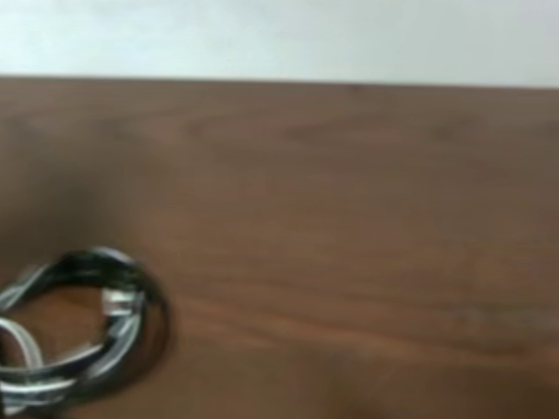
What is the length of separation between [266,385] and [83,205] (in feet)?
0.783

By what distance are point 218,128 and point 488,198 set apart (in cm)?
25.4

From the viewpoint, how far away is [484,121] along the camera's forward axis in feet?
1.709

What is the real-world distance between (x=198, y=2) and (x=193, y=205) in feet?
0.822

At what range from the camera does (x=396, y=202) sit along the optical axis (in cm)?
44.6

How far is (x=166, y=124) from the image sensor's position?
0.572m

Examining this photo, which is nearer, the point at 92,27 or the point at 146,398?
the point at 146,398

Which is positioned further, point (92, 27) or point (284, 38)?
point (92, 27)

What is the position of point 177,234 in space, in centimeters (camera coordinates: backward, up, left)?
(-44.2, -1.9, 7.7)

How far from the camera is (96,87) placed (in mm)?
652

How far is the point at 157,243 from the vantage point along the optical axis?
1.433ft

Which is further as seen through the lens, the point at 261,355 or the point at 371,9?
the point at 371,9

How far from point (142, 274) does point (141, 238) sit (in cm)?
4.0

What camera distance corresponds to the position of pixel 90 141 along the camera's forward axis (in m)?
0.562

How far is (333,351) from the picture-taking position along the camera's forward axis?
34.6cm

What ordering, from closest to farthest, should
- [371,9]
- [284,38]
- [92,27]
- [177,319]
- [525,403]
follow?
[525,403] → [177,319] → [371,9] → [284,38] → [92,27]

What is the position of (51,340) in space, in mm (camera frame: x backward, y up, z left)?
(-374, -84, 147)

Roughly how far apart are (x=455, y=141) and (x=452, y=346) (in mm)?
217

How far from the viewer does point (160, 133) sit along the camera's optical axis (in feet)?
1.841

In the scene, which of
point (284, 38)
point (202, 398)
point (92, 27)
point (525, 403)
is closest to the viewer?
point (525, 403)

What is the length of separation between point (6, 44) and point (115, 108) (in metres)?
0.201

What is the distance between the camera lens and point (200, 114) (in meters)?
0.581

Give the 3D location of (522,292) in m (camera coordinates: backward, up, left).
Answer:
(-0.366, -0.052, -0.153)
